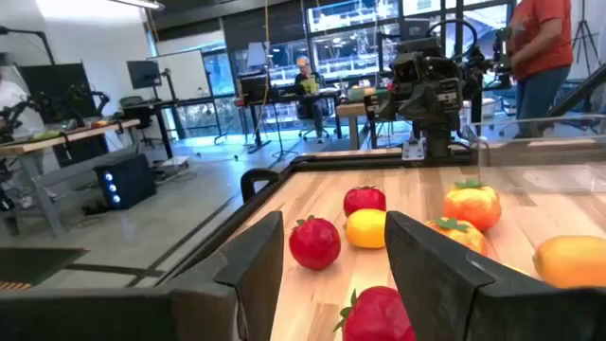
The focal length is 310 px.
### Shifting the gripper to the camera's right: is that moving closer to the yellow lemon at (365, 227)?
yes

### For 'the gripper does not have the yellow lemon on its ___ side' to be accurate in the camera view, which word goes in the blank, right or left?
left

